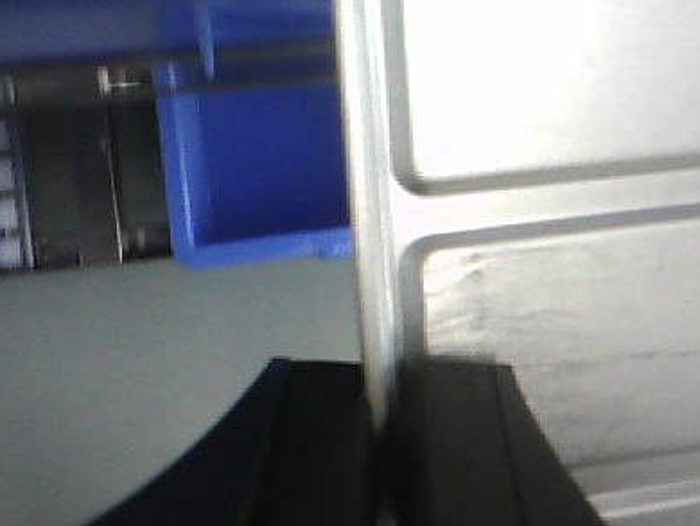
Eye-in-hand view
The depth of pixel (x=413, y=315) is 119 mm.
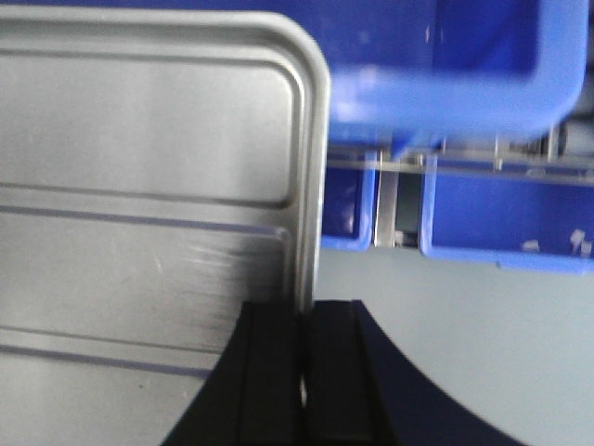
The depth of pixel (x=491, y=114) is 145 mm.
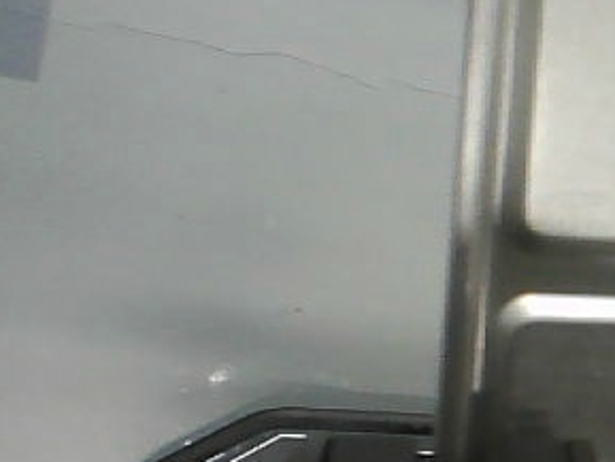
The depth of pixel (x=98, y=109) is 938 mm.
